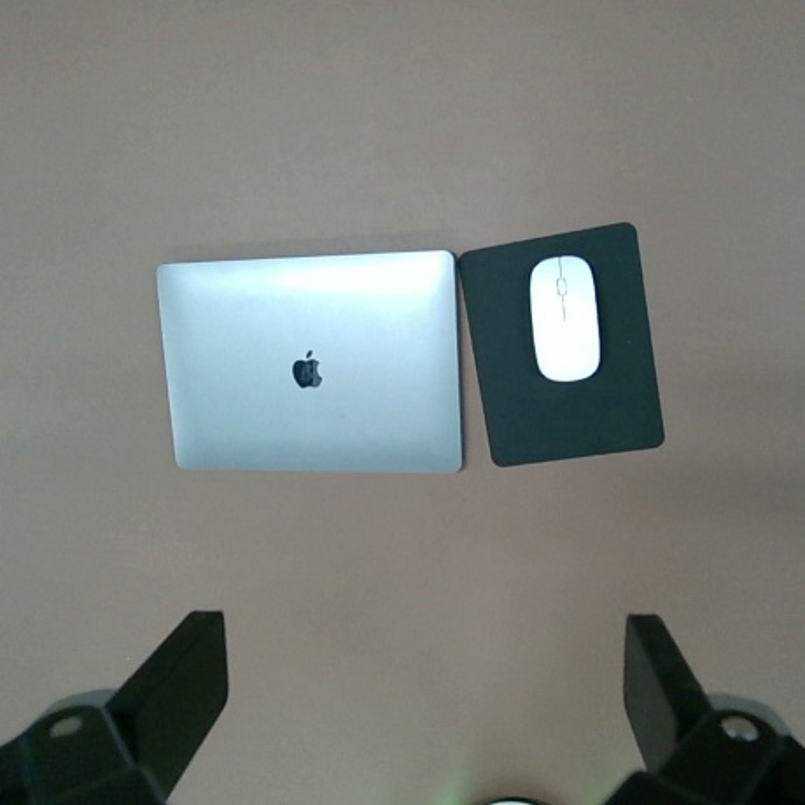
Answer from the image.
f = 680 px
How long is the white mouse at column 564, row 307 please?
4.3 inches
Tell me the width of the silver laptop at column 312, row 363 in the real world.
8.2 inches
